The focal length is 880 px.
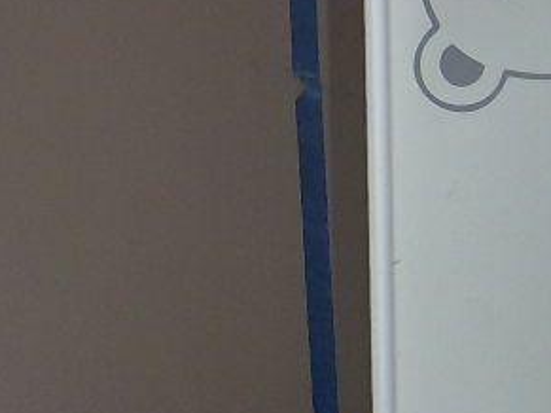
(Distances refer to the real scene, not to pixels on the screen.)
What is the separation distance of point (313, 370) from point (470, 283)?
6.9 centimetres

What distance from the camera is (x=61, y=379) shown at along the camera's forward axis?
0.339m

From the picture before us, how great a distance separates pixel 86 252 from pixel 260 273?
67mm

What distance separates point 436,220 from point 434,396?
6.9 cm

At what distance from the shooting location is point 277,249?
34.1 centimetres

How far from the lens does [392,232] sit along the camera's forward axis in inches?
13.46

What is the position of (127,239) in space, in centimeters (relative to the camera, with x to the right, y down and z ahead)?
(-5.7, 1.3, 33.5)

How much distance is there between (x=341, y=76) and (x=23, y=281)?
0.473ft

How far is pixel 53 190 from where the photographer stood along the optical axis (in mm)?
329

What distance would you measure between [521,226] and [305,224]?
82 millimetres

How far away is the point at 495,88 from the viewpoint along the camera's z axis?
339mm

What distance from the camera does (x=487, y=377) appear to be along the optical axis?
13.94 inches

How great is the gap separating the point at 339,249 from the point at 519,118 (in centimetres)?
8.3

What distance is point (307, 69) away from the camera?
1.090 feet

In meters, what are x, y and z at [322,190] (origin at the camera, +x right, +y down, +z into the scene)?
(0.018, -0.006, 0.339)

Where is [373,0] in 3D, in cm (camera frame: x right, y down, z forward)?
(3.6, -7.6, 32.7)

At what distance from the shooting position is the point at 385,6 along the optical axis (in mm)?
330

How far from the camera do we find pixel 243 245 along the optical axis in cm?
33.9
